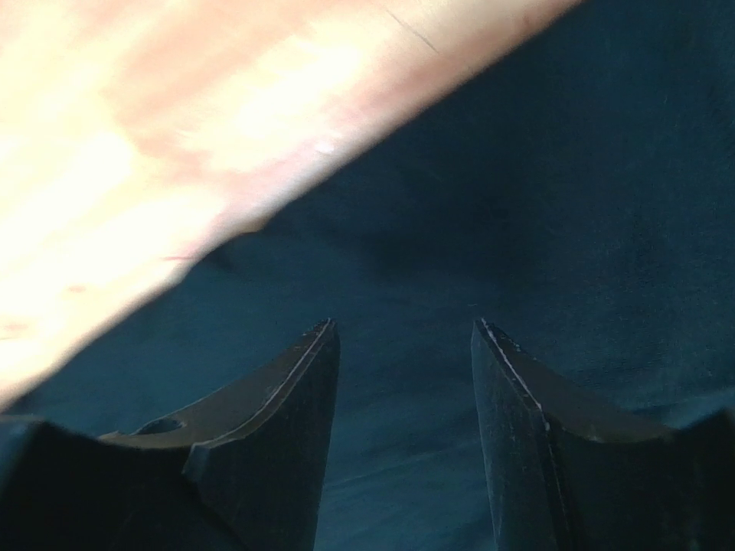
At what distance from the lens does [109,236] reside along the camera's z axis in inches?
8.35

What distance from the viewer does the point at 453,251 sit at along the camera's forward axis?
0.176 metres

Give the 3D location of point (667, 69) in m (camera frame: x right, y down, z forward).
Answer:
(0.087, -0.060, 0.135)

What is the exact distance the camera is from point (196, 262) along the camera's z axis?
20.6cm

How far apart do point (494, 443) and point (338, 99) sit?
11.8cm

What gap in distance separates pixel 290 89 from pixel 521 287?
0.105 meters

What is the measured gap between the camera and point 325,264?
0.191 metres

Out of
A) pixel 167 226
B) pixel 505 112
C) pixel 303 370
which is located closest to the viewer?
pixel 303 370

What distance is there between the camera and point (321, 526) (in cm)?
25.7

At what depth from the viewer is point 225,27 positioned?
164mm

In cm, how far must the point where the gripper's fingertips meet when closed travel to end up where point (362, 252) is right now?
4.6

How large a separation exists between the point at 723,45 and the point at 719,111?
18 millimetres

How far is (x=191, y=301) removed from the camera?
0.215 metres

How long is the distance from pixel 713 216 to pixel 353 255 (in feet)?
0.400

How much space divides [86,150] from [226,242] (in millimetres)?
63

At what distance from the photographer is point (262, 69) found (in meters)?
0.166

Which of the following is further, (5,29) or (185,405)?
(185,405)

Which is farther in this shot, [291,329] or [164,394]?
[164,394]

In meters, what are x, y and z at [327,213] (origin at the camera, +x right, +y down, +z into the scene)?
(-0.014, -0.023, 0.182)

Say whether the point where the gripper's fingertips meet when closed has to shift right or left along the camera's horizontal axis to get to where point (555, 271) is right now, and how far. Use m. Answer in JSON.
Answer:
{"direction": "right", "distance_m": 0.055}

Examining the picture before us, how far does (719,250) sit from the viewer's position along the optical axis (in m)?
0.151

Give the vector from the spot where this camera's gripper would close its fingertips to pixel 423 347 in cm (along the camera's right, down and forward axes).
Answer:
(1.2, 1.2, 4.7)

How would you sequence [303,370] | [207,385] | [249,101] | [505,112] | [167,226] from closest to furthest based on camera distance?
[303,370] < [505,112] < [249,101] < [167,226] < [207,385]

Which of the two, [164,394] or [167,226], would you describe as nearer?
[167,226]

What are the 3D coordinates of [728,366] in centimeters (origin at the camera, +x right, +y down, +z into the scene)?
(13.0, 3.3, 16.6)

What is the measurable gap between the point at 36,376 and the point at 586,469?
0.284m

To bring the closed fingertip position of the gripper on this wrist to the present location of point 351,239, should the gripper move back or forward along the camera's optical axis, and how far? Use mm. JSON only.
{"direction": "forward", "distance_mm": 35}
